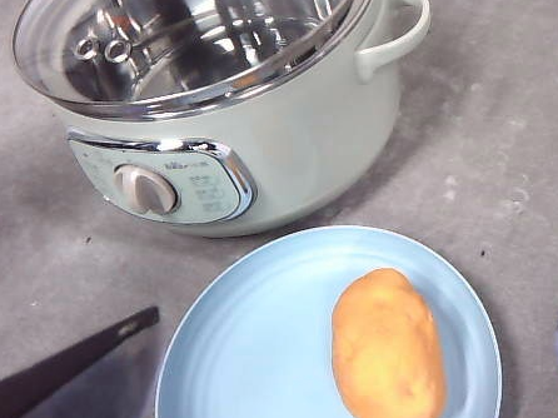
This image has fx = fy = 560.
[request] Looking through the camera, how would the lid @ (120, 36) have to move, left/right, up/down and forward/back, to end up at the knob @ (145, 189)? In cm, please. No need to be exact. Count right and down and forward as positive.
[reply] 5, 12, -9
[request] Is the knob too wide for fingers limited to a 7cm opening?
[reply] No
